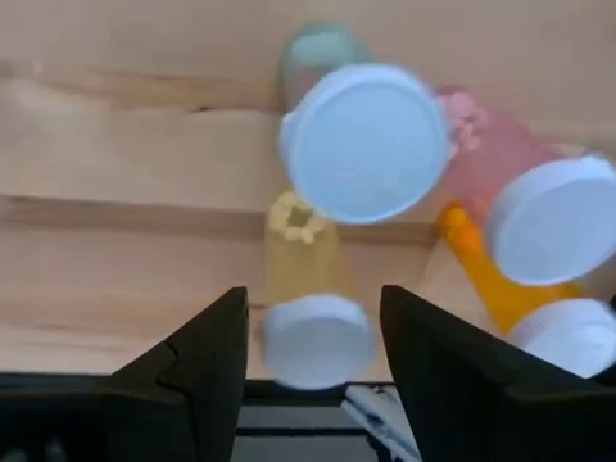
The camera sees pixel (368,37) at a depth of 12.0 cm.
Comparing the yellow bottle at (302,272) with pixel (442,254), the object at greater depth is pixel (442,254).
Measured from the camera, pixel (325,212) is 7.3 cm away.
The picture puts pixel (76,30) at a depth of 10.7 cm.
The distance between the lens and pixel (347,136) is 6.7 cm.
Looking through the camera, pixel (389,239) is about 16.3 cm away.
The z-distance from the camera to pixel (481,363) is 6.7 cm.
